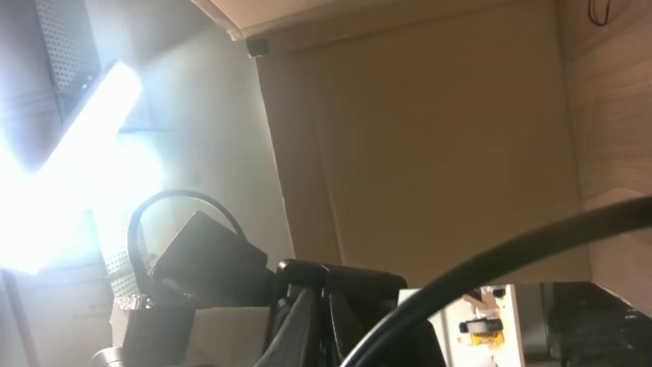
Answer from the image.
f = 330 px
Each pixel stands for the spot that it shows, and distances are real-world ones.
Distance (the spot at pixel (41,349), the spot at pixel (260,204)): 1.5 m.
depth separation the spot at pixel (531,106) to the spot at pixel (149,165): 1.7 m.
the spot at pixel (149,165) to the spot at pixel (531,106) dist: 2.5 m.
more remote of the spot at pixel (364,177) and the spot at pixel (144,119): The spot at pixel (144,119).
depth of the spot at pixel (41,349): 1.9 m.
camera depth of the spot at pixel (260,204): 2.4 m.
